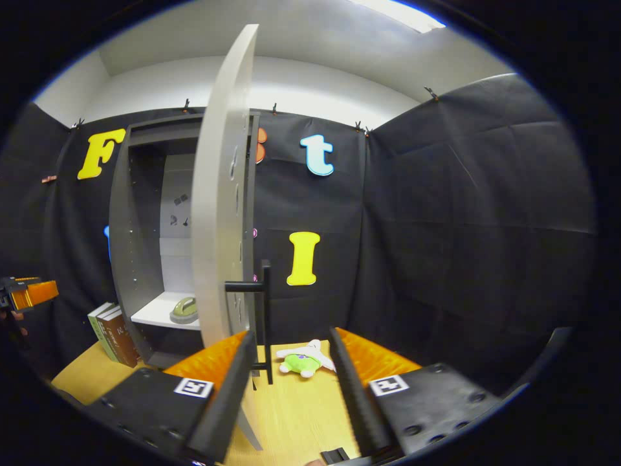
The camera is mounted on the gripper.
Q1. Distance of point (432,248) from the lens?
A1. 729 mm

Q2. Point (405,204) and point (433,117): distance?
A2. 483 mm

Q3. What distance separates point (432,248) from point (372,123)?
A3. 992 mm

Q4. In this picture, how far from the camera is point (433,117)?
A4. 640 mm

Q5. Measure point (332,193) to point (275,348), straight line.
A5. 937 mm

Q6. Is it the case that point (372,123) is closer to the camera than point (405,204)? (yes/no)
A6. no

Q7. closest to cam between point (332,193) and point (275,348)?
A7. point (275,348)

